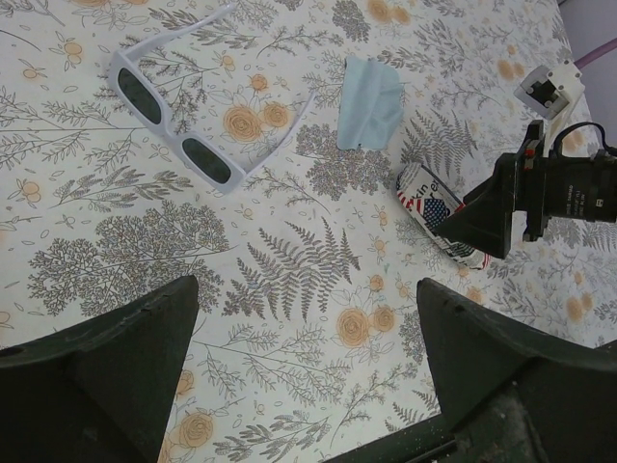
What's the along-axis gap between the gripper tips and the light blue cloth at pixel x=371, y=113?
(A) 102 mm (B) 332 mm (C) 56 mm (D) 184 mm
(B) 332 mm
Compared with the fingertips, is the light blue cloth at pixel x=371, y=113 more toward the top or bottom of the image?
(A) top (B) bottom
(A) top
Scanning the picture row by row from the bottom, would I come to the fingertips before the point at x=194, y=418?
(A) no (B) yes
(A) no
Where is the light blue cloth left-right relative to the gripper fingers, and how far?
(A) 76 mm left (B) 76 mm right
(B) 76 mm right
